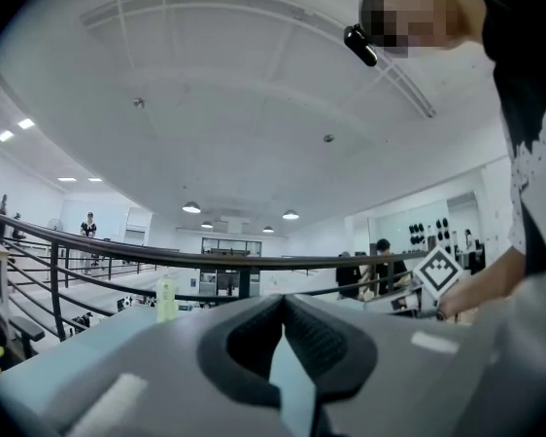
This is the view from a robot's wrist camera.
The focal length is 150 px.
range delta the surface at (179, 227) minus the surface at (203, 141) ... 3.8 m
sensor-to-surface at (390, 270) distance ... 1.2 m
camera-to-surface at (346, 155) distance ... 3.6 m
